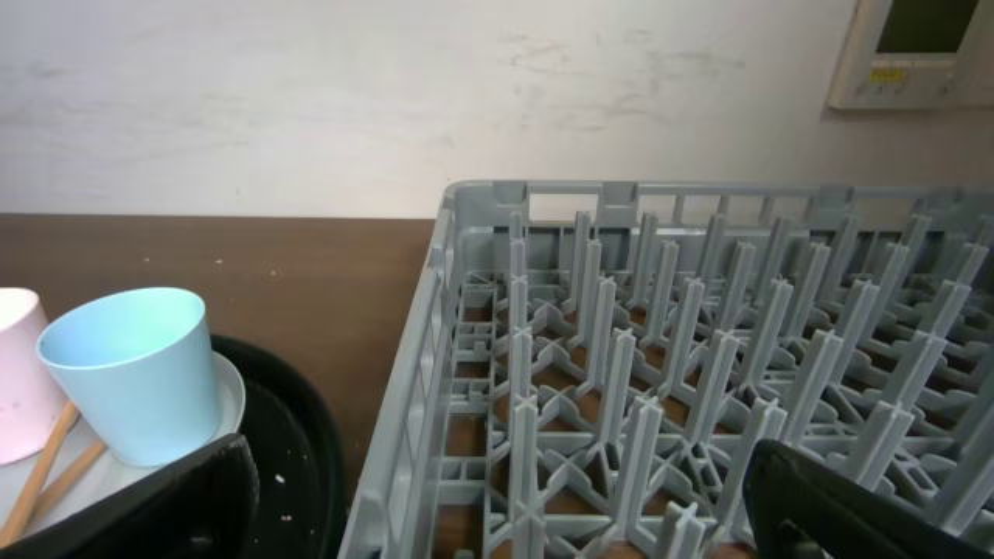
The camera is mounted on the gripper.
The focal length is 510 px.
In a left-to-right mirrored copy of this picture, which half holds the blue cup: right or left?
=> right
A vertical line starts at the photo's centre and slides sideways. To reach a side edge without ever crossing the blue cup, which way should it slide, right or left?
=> right
